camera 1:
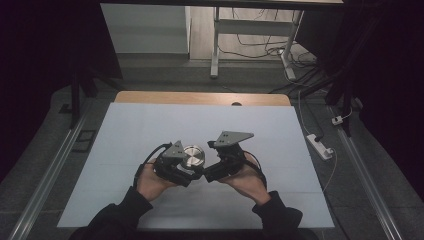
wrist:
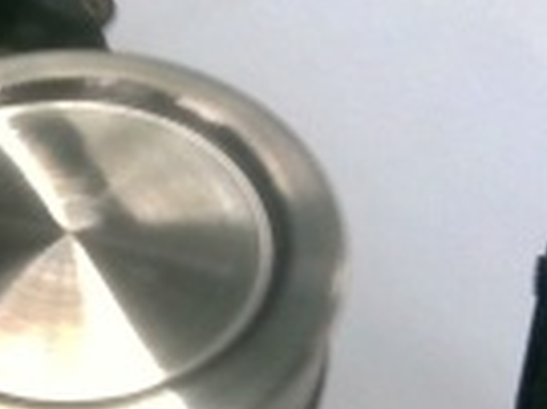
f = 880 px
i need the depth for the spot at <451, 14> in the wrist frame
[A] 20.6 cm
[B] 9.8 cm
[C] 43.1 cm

C

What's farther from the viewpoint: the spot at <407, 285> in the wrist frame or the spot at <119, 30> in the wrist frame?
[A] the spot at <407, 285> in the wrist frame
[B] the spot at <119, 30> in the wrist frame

B

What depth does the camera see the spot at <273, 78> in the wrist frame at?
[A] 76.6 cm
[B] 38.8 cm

B

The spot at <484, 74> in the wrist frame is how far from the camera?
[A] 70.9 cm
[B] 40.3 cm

B

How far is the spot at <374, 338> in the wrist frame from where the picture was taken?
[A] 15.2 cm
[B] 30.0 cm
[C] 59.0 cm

B

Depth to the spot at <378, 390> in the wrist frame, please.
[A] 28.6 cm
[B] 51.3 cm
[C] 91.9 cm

A

